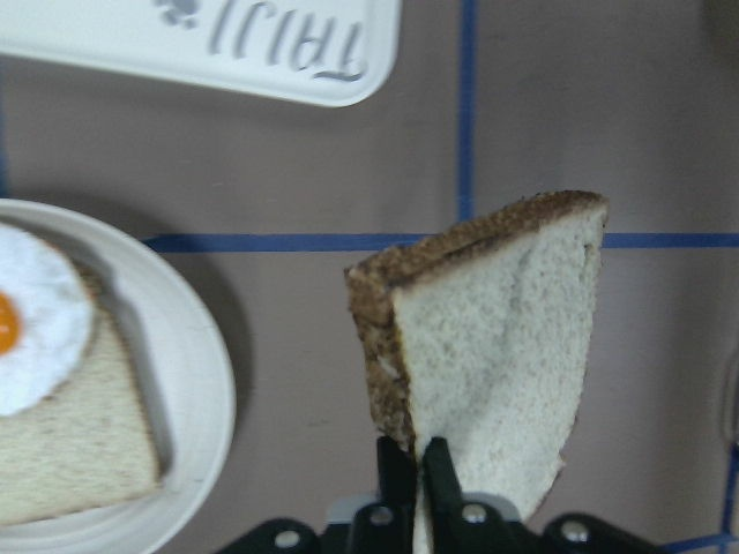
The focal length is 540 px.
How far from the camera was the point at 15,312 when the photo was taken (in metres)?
0.24

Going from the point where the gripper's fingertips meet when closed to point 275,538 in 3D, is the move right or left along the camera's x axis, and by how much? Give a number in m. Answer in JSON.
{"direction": "left", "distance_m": 0.030}

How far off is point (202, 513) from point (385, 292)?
24.8cm

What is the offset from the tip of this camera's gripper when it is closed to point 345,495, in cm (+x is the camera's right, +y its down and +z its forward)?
(-2.8, 7.8, 17.3)

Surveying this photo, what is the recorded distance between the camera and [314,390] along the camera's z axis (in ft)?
1.04

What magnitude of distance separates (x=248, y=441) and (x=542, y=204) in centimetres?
22.3

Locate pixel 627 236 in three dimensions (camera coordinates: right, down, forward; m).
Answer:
(0.169, -0.027, 0.355)

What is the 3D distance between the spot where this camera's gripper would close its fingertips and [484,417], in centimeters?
2.7

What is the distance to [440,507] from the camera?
12.1cm

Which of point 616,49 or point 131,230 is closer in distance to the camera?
point 131,230

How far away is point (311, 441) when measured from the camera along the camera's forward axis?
0.32 m

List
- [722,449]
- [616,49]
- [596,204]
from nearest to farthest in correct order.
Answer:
[596,204] < [616,49] < [722,449]

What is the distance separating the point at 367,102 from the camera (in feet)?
0.97

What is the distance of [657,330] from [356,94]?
0.26 metres

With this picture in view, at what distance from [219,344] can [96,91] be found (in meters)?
0.14

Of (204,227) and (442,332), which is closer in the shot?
(442,332)

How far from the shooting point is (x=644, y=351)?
375mm

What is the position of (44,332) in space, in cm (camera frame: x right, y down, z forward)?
(-15.3, 2.6, 25.0)

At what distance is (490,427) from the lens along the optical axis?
0.525 ft

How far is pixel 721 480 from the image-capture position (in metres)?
0.41

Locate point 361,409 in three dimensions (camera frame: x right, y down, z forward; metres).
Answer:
(-0.006, 0.081, 0.327)

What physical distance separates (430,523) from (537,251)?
0.08 m

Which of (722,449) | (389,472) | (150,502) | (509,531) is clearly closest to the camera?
(509,531)

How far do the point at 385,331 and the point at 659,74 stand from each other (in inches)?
12.16

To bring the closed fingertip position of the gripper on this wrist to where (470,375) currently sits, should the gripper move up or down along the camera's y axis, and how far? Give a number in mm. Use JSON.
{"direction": "up", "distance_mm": 30}

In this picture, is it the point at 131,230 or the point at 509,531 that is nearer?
the point at 509,531

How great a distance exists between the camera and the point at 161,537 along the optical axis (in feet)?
0.92
